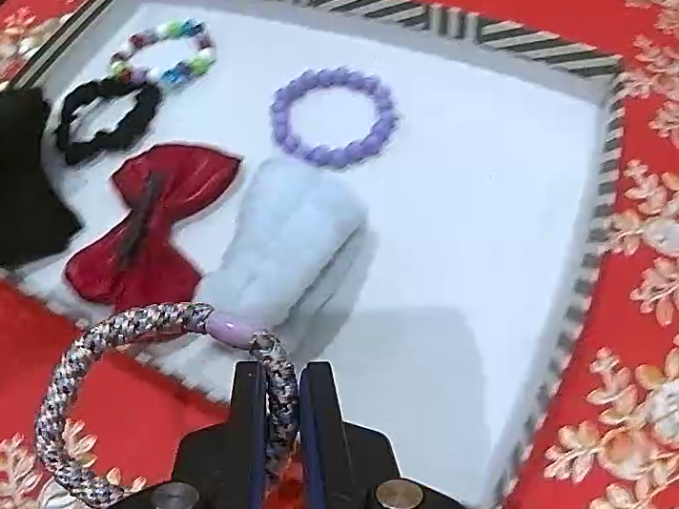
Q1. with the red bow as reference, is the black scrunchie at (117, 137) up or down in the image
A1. up

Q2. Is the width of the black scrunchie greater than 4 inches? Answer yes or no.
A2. No.

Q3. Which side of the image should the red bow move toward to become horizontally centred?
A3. right

